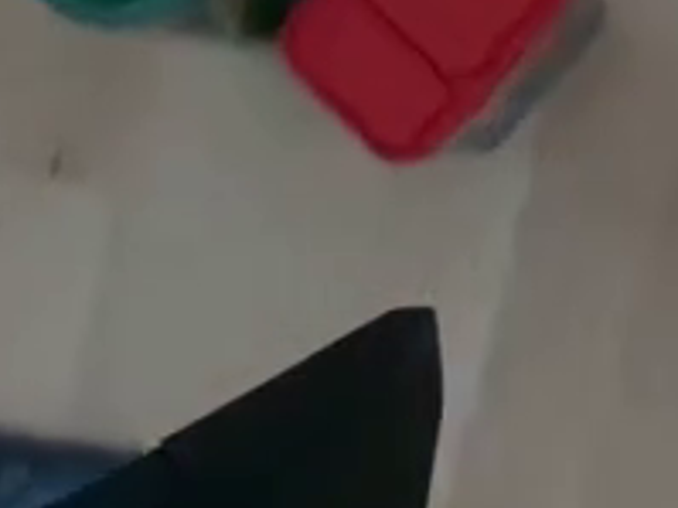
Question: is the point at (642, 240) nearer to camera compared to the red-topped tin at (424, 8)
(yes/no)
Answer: no

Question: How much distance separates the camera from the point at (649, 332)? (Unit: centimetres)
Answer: 33 centimetres

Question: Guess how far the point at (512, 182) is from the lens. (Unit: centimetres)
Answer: 34 centimetres

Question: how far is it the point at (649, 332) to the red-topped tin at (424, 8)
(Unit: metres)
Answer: 0.13 metres

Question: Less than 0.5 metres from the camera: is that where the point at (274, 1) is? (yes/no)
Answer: yes

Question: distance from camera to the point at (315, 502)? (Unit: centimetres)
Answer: 8 centimetres

